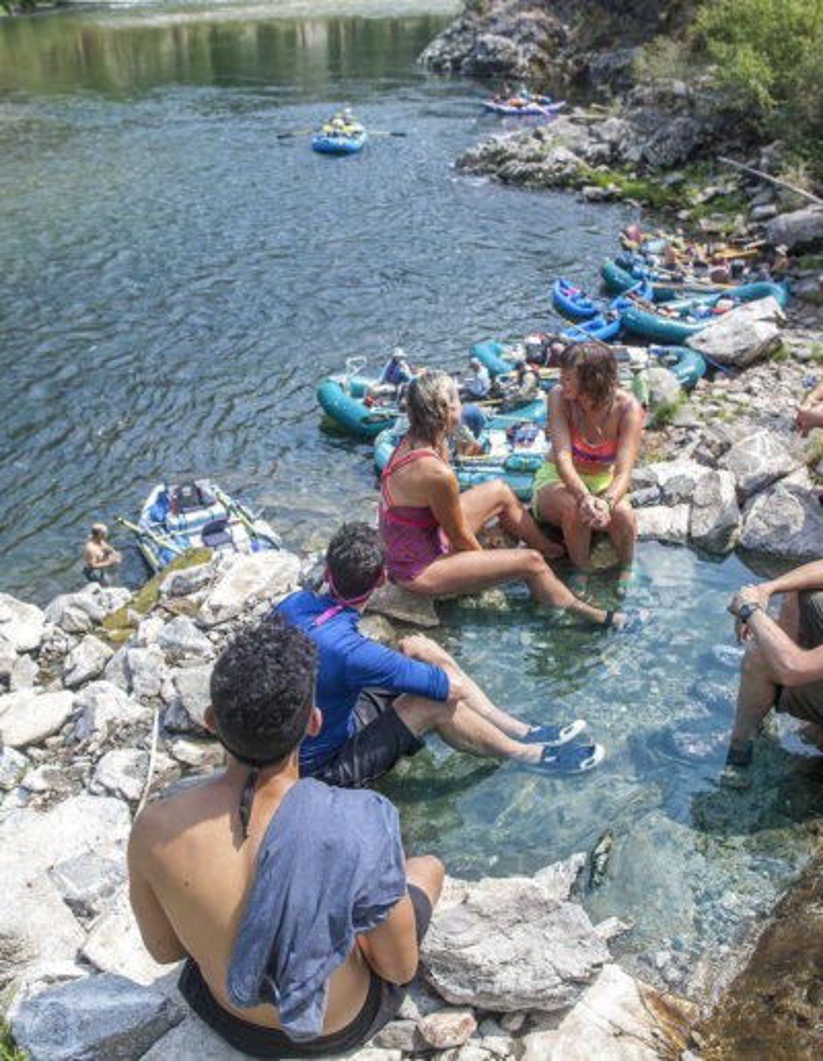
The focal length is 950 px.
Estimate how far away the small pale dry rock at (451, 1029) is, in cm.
374.6
